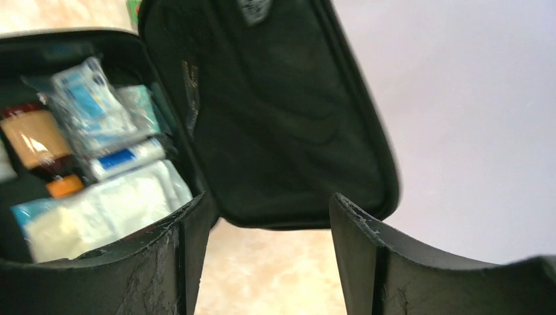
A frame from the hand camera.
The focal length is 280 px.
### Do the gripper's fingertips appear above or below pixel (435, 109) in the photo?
below

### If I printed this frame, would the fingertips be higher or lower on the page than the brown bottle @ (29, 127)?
lower

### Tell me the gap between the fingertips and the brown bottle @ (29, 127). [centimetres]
28.4

